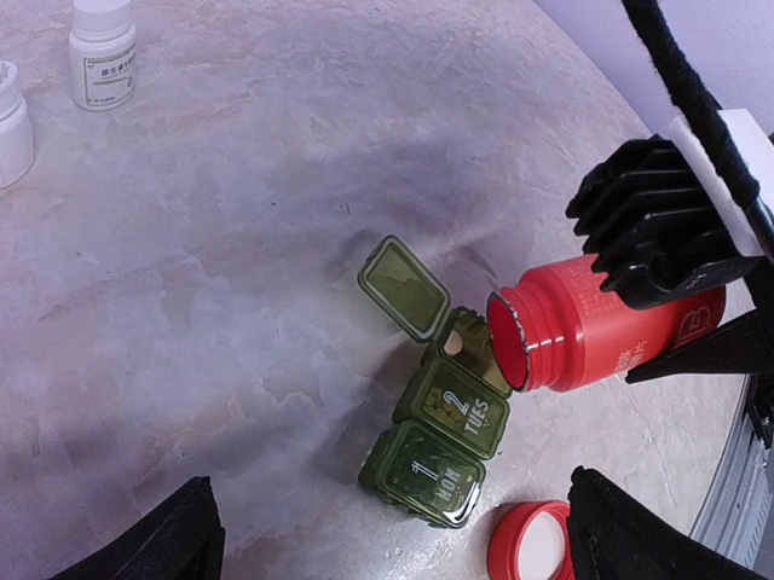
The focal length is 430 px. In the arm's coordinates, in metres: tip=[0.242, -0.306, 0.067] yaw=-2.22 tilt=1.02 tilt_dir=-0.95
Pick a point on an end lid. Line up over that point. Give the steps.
End lid: pixel (98, 18)
Spot straight below the gripper: (321, 502)
Offset right in the image ≈ -0.131 m
Offset up in the image ≈ 0.161 m
Image right, in the arm's axes = (cos(yaw), sin(yaw)) = (cos(-2.22), sin(-2.22)) = (-0.605, -0.797)
Image up, in the arm's axes = (-sin(yaw), cos(yaw)) = (0.797, -0.605)
Move = offset right × image right + offset up × image up = -0.131 × (-0.605, -0.797) + 0.161 × (0.797, -0.605) = (0.208, 0.007) m
New position = tip + move = (0.242, -0.306) + (0.208, 0.007) = (0.450, -0.299) m
Length of the move = √(0.208² + 0.007²) = 0.208 m
Already lined up (within 0.02 m)? 0.208 ≥ 0.02, so no
